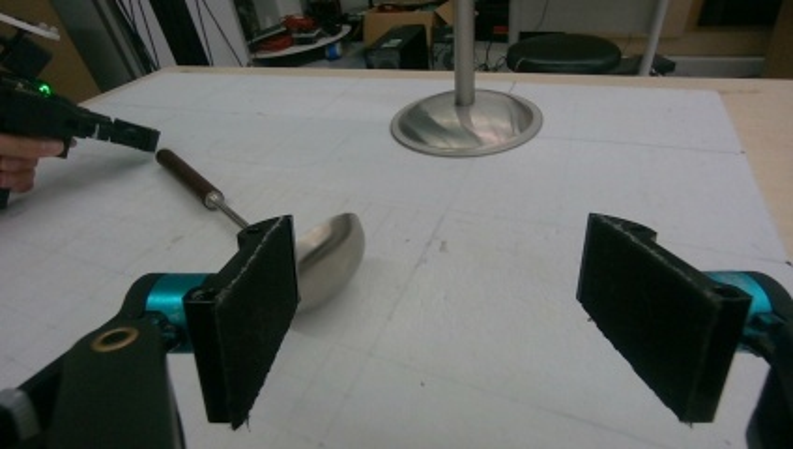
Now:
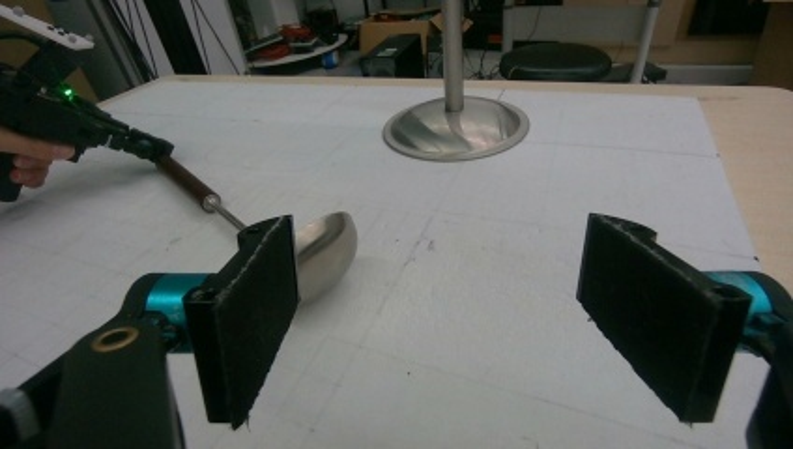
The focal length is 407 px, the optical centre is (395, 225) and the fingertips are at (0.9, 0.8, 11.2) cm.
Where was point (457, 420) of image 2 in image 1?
[474, 435]
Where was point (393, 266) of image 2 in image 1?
[404, 268]
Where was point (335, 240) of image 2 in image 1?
[341, 244]
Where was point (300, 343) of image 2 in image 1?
[307, 350]
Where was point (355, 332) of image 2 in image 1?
[365, 339]
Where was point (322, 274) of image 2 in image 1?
[328, 279]
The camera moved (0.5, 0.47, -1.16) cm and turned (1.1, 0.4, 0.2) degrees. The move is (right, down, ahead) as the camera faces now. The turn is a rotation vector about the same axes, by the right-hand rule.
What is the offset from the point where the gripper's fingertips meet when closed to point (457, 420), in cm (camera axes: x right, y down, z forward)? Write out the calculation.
Match in image 1: (474, 435)
Lens distortion: small
With the camera's turn undone = (474, 435) rotated by (-1.1, -0.4, -0.2) degrees = (473, 444)
Parallax in y = 444 - 420 = 24 px
Pixels from centre = 444 - 225 = 219 px
Depth = (focal length * move down - pixels from centre * move ahead) / parallax = (407 * 0.47 - 219 * (-1.16)) / 24 = (191.29 - (-254.04)) / 24 = 445.33 / 24 = 18.6 cm
Right of the camera = (x - centre x) * depth / focal length = (457 - 395) * 18.6 / 407 = 2.8 cm
Down from the camera = (y - centre y) * depth / focal length = (420 - 225) * 18.6 / 407 = 8.9 cm
Offset = (right, down, depth) - fingertips = (2.8, 8.9, 18.6) - (0.9, 0.8, 11.2) = (1.9, 8.1, 7.4) cm
Would closing now pinch that exact spot? no
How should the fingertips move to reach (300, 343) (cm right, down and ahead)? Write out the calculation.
Match in image 1: (307, 350)
Lens distortion: small
With the camera's turn undone = (307, 350) rotated by (-1.1, -0.4, -0.2) degrees = (304, 359)
Parallax in y = 359 - 343 = 16 px
Pixels from centre = 359 - 225 = 134 px
Depth = (focal length * move down - pixels from centre * move ahead) / parallax = (407 * 0.47 - 134 * (-1.16)) / 16 = (191.29 - (-155.44)) / 16 = 346.73 / 16 = 21.7 cm
Right of the camera = (x - centre x) * depth / focal length = (300 - 395) * 21.7 / 407 = -5.1 cm
Down from the camera = (y - centre y) * depth / focal length = (343 - 225) * 21.7 / 407 = 6.3 cm
Offset = (right, down, depth) - fingertips = (-5.1, 6.3, 21.7) - (0.9, 0.8, 11.2) = (-6.0, 5.5, 10.5) cm
Would closing now pinch that exact spot? no
